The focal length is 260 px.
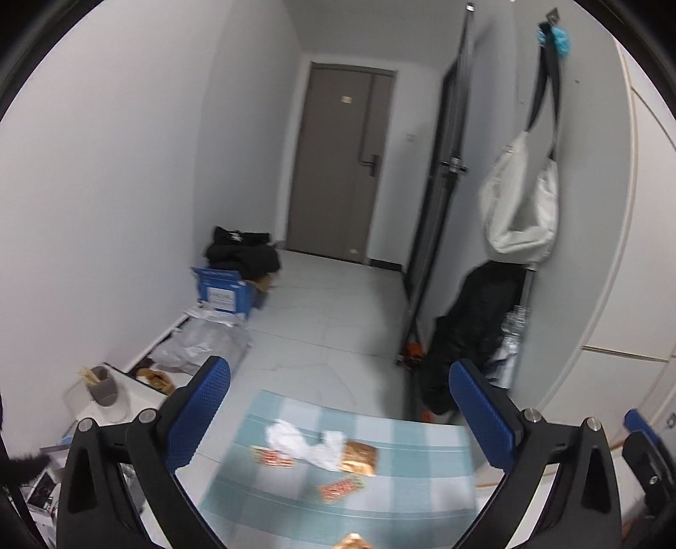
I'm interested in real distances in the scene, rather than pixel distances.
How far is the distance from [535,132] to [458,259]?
0.625m

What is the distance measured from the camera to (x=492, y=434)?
6.5 cm

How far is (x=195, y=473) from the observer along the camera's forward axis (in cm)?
54.8

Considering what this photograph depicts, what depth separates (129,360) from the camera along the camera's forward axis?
74.9 centimetres

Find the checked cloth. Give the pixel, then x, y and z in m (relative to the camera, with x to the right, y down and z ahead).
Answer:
(423, 473), at (0.141, 0.307, 0.338)

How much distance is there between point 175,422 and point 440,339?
2.283 feet

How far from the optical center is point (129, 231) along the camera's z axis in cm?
67.9

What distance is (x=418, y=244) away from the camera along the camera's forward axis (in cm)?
208.6

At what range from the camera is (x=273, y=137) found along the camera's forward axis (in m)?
1.747

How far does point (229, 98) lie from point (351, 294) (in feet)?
4.921

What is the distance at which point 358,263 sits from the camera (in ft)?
8.170

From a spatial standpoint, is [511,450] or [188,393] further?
[188,393]

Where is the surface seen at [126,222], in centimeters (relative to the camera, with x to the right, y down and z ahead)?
(-73.0, -23.0, 65.5)

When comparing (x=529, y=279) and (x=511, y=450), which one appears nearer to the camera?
(x=511, y=450)

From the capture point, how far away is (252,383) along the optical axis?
3.135 feet

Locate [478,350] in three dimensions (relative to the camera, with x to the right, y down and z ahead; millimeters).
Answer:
(322, 140, 525)

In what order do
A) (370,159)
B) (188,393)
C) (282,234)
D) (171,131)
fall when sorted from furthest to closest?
(282,234)
(370,159)
(171,131)
(188,393)

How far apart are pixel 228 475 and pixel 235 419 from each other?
0.558 meters
